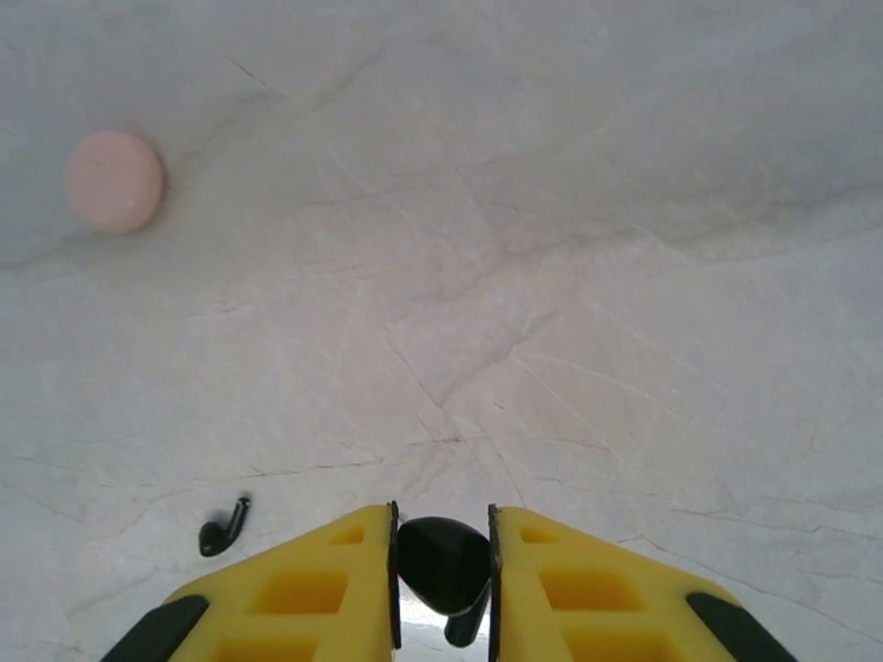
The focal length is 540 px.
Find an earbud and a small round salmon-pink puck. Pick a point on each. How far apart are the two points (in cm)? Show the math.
Earbud: pixel (215, 537), depth: about 25.6 cm
Small round salmon-pink puck: pixel (115, 173), depth: about 25.6 cm
Offset across the image: about 18.0 cm
Depth offset = 25.6 - 25.6 = 0.0 cm
Distance = sqrt(offset across the image^2 + depth offset^2) = sqrt(18.0^2 + 0.0^2) = 18.0 cm
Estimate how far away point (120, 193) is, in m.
0.257
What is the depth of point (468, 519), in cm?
23.1
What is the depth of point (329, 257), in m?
0.248
